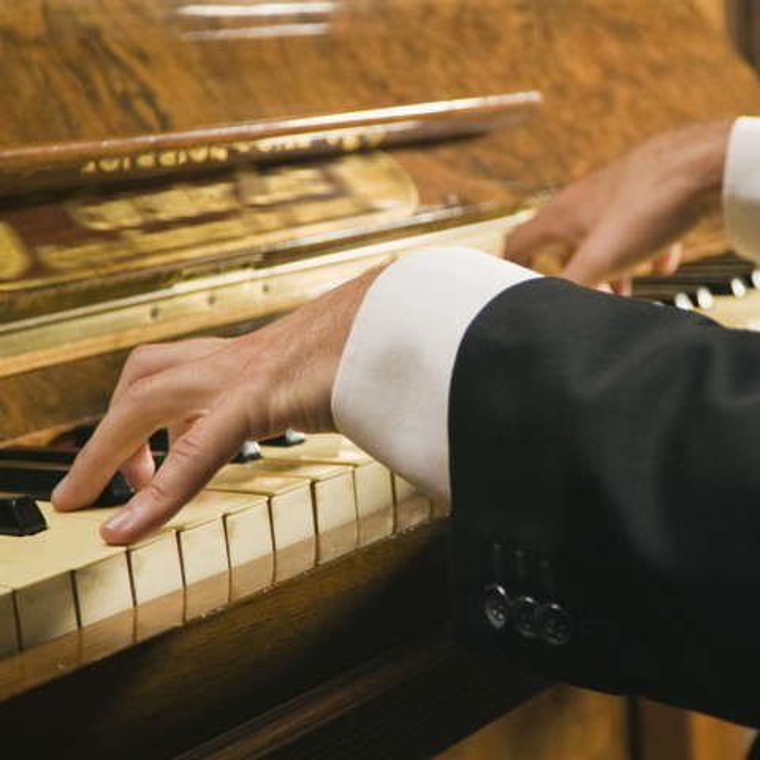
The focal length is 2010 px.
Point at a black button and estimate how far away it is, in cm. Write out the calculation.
Position in the image: (496, 607)
Endpoints: (493, 585), (499, 629)
Apparent span = sqrt((499 - 493)**2 + (629 - 585)**2) = 44 px
True span ~ 1.6 cm
Distance from the camera = focal length * true span / apparent span = 2010 * 1.6 / 44 = 73.1 cm
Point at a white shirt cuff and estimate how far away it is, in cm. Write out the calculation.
Position in the image: (415, 358)
Endpoints: (380, 459), (450, 247)
Apparent span = sqrt((450 - 380)**2 + (459 - 247)**2) = 223 px
True span ~ 8.2 cm
Distance from the camera = focal length * true span / apparent span = 2010 * 8.2 / 223 = 73.9 cm
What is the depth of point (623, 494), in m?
0.677
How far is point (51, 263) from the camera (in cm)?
94.1
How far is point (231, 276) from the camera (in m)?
1.016
